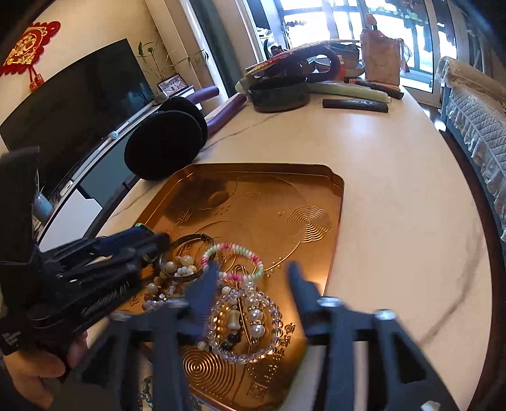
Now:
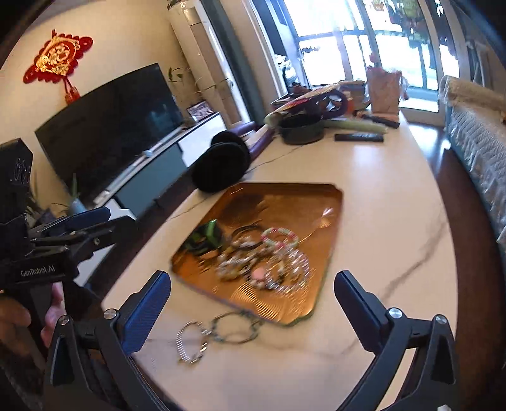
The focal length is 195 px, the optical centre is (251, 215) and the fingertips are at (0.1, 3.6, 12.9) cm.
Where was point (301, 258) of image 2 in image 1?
[268, 307]
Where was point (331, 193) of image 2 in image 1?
[324, 180]
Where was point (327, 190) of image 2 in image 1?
[317, 175]
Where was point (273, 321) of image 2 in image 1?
[221, 404]
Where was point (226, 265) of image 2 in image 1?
[154, 305]
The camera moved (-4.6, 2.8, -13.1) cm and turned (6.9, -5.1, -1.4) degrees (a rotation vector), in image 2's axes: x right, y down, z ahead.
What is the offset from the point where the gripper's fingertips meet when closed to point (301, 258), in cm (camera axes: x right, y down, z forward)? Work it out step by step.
In image 1: (268, 307)
Lens distortion: small
With the camera's turn undone = (268, 307) rotated by (-6.9, 5.1, 1.4) degrees = (285, 340)
Shift in y = 340 − 258 = 82 px
Pixels from centre = 340 − 215 = 125 px
Depth = (focal length × move down − pixels from centre × move ahead) ÷ shift = (195 × 2.8 − 125 × (-13.1)) ÷ 82 = (546 − (-1637.5)) ÷ 82 = 2183.5 ÷ 82 = 26.6 cm
Right of the camera ≈ 7.1 cm
Down from the camera ≈ 6.2 cm
From the fingertips = (right, down, depth) − fingertips = (7.1, 6.2, 26.6) − (0.1, 3.6, 12.9) = (7.0, 2.6, 13.7) cm
Between the fingers? no
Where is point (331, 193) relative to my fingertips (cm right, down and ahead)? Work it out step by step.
In image 1: (324, 180)
Lens distortion: too large to triangulate
Depth ≈ 33.6 cm
Right of the camera ≈ 14.7 cm
Down from the camera ≈ -4.0 cm
From the fingertips = (right, down, depth) − fingertips = (14.7, -4.0, 33.6) − (0.1, 3.6, 12.9) = (14.6, -7.6, 20.7) cm
Between the fingers? no
